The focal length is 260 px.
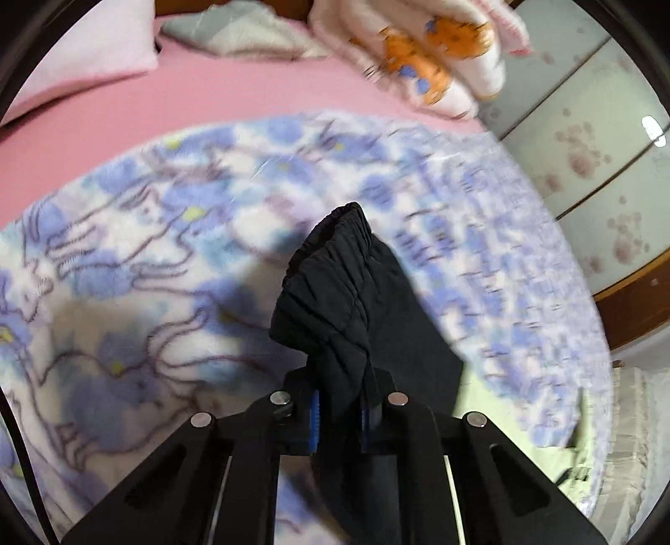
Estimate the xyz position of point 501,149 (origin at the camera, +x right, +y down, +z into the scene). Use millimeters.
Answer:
(733, -589, 842)

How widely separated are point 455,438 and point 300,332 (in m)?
0.066

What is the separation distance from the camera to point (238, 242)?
0.138m

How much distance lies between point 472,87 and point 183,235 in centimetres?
92.3

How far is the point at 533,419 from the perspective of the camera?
217 mm

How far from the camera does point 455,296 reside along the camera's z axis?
0.217 meters

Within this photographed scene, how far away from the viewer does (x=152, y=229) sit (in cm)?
11.8

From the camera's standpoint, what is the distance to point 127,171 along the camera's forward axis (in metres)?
0.121

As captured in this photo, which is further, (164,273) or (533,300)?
(533,300)

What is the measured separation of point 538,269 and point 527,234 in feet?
0.330

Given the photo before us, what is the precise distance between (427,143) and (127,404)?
0.409 m

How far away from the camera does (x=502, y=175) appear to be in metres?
0.581

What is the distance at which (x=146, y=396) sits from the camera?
88 mm

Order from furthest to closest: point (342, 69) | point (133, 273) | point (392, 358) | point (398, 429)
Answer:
point (342, 69)
point (392, 358)
point (133, 273)
point (398, 429)

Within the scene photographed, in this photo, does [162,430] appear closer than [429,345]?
Yes

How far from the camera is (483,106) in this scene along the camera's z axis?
1.295m

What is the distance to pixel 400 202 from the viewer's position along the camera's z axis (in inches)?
8.88

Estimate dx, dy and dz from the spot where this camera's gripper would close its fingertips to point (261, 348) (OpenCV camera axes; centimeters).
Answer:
(-3.5, -0.3, -0.9)

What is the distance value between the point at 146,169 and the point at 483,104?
2065 millimetres

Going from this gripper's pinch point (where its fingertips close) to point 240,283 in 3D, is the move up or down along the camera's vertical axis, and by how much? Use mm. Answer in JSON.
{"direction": "up", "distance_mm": 35}

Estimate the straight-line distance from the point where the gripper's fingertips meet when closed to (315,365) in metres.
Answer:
0.037

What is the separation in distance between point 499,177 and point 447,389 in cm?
63.5

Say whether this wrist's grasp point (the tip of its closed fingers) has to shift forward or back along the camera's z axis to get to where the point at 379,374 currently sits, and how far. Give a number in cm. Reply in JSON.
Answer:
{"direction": "back", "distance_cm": 3.8}

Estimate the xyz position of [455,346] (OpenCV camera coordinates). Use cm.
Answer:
(10.0, 5.1, 19.1)

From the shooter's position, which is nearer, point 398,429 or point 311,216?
point 398,429

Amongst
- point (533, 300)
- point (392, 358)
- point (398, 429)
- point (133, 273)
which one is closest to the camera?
point (398, 429)

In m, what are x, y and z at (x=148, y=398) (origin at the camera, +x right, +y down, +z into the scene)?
(-0.085, 0.052, 0.088)
